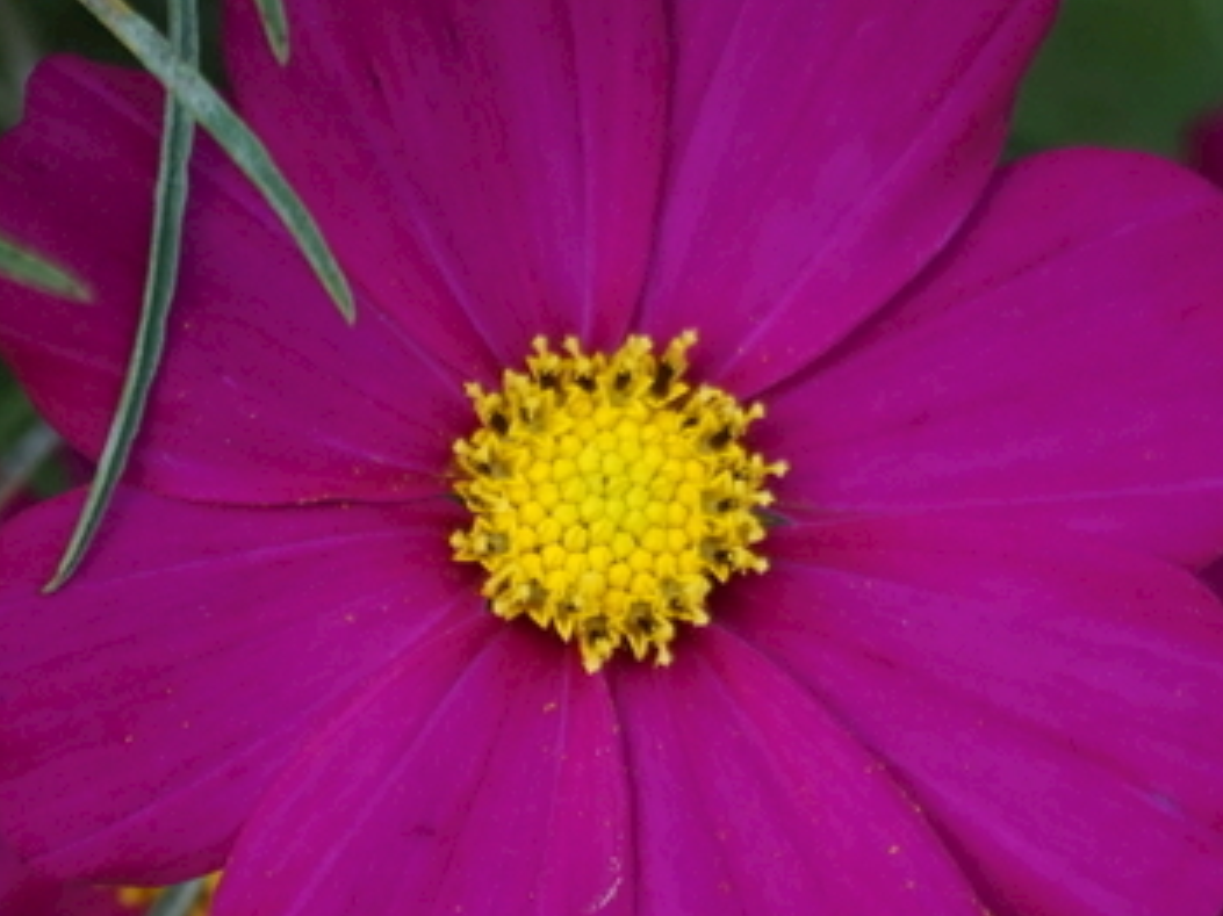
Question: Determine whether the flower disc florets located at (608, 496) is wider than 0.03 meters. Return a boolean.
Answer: False

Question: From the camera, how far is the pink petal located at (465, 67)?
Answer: About 0.184 meters.

